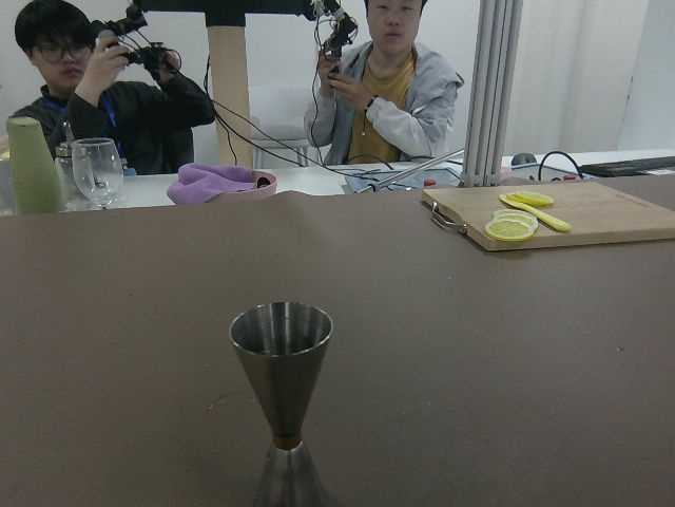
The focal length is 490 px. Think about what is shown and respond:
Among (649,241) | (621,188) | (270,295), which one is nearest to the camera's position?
(270,295)

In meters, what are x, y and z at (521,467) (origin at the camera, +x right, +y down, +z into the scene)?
(0.111, 0.128, 0.297)

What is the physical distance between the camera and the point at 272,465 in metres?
0.256

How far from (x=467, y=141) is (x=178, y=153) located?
1.068 m

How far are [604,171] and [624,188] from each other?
1.799ft

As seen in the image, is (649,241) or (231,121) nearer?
(649,241)

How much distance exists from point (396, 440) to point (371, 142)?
1.385 meters

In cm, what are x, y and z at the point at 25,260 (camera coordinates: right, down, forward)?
(-37.2, 0.5, 58.2)

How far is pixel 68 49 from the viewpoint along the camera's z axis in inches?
53.85

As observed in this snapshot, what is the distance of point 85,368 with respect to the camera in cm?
38.7

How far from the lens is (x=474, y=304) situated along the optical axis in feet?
1.600

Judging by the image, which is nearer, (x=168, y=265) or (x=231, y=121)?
(x=168, y=265)

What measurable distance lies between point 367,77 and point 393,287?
3.901ft

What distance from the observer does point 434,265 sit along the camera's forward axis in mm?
574

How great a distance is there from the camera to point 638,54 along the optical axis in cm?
227.7

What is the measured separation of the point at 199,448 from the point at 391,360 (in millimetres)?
162

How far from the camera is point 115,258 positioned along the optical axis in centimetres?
59.0

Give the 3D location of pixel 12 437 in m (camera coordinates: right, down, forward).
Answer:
(-0.212, 0.118, 0.317)

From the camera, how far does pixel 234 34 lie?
126.4 centimetres

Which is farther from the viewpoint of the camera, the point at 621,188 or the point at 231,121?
the point at 231,121

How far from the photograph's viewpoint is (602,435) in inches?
12.66

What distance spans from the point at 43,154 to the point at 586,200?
866mm

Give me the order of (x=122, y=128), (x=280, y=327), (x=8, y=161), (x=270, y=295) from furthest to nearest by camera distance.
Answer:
(x=122, y=128), (x=8, y=161), (x=270, y=295), (x=280, y=327)
